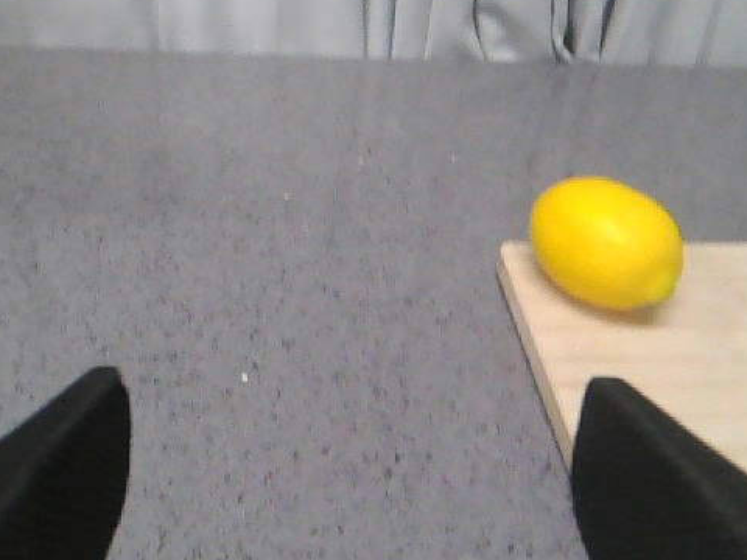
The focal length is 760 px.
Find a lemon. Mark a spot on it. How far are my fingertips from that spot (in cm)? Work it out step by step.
Where the fingertips would meet: at (356, 425), depth ≈ 11.6 cm
Lemon: at (609, 245), depth ≈ 38.5 cm
Forward = object depth - fingertip depth = 38.5 - 11.6 = 26.9 cm
Right of the fingertips ≈ 12.6 cm
Down from the fingertips ≈ -1.4 cm
Straight-line distance = √(forward² + right² + down²) = √(26.9² + 12.6² + (-1.4)²) = 29.7 cm
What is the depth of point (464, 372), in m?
0.401
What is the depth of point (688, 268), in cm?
45.6
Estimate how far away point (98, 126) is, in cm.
59.3
